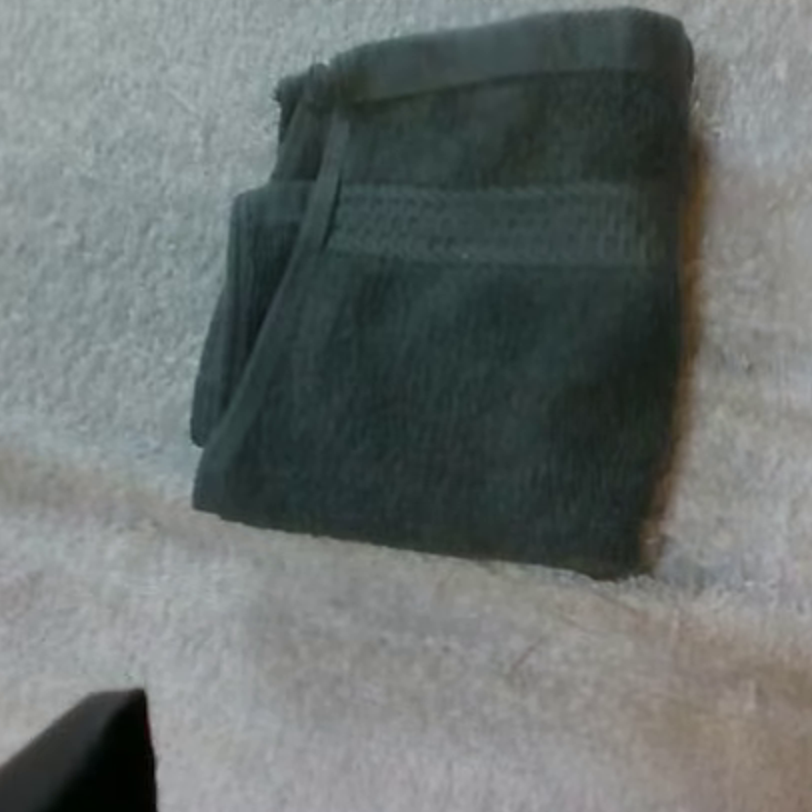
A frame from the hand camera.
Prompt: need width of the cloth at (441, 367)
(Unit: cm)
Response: 14.6 centimetres.

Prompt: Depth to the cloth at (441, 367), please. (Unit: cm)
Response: 36.4 centimetres.

